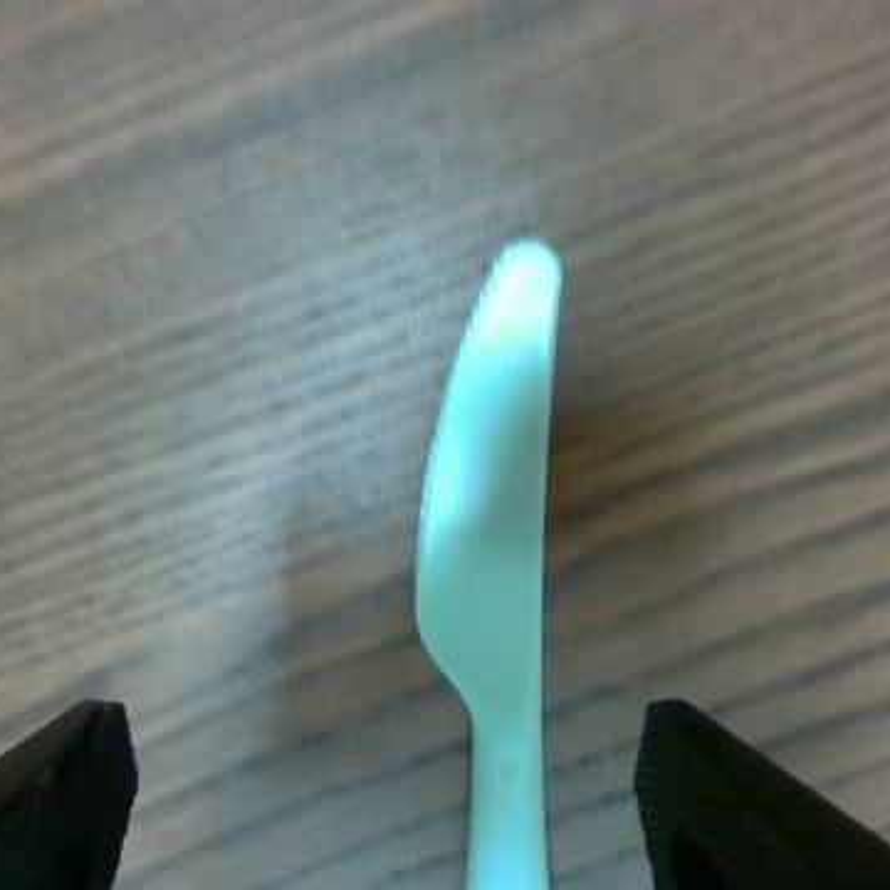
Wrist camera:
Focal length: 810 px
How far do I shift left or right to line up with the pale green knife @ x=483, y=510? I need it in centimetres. I'd say 1.9 cm to the right.
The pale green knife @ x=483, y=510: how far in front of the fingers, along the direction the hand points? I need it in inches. 2.1 in ahead.
